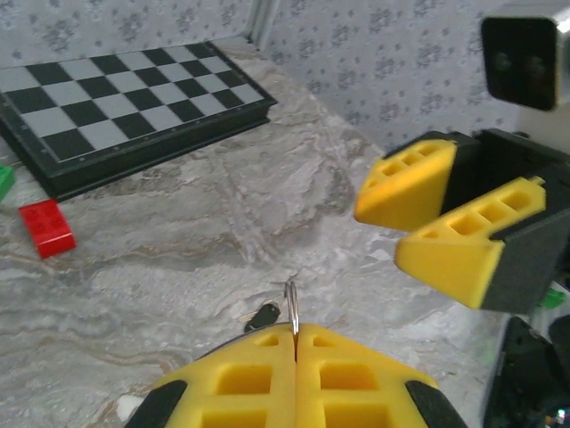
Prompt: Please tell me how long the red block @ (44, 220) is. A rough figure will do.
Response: 6 centimeters

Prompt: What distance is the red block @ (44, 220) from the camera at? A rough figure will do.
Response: 34 centimeters

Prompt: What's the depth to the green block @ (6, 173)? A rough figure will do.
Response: 36 centimeters

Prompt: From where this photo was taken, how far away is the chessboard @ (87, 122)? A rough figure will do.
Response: 41 centimeters

